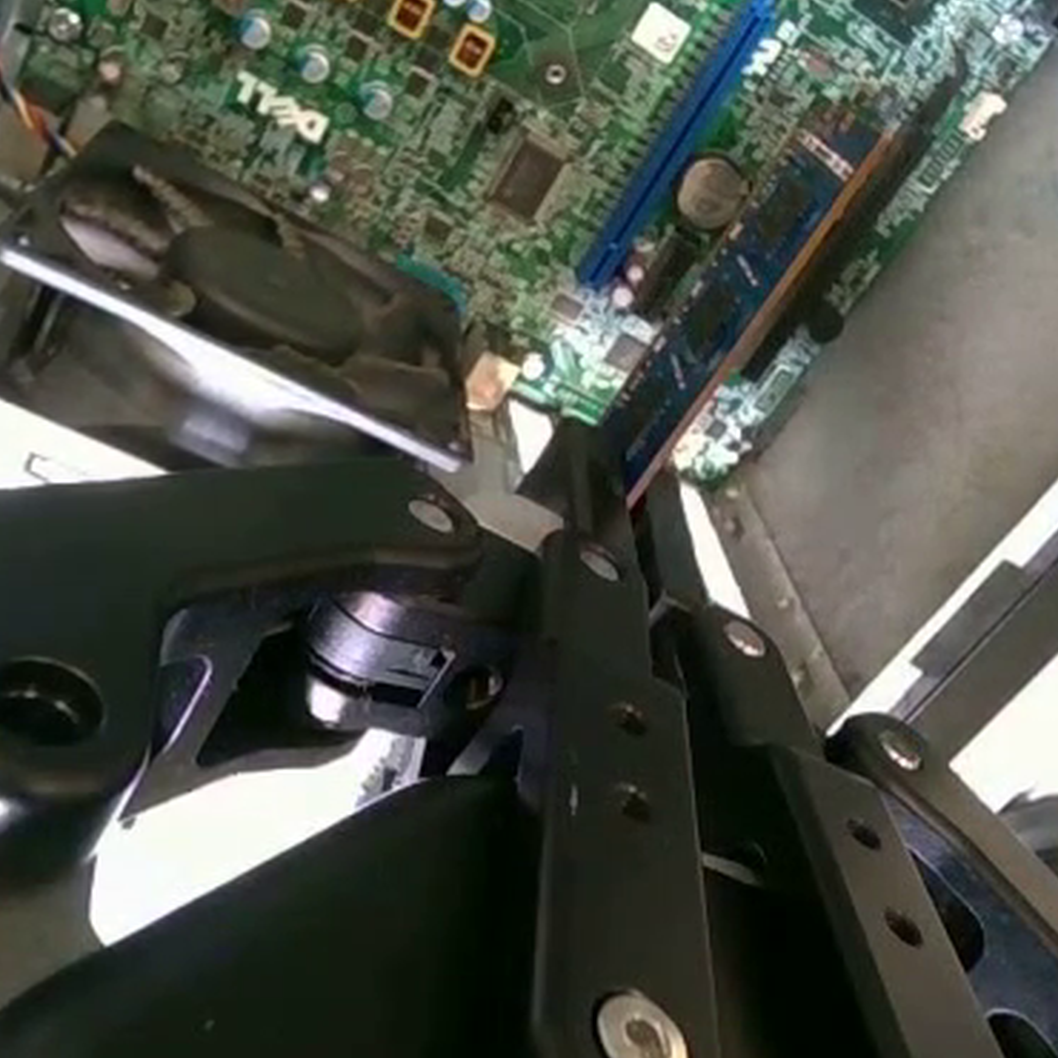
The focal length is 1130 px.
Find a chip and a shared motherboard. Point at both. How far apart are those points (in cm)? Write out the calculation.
Chip: pixel (530, 175), depth ≈ 32.7 cm
Shared motherboard: pixel (636, 98), depth ≈ 31.8 cm
Offset in the image plane ≈ 3.6 cm
Depth offset = 32.7 − 31.8 = 0.9 cm
Total distance = √(offset in the image plane² + depth offset²) = √(3.6² + 0.9²) = 3.7 cm
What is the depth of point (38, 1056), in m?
0.055
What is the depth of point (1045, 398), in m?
0.274
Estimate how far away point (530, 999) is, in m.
0.064
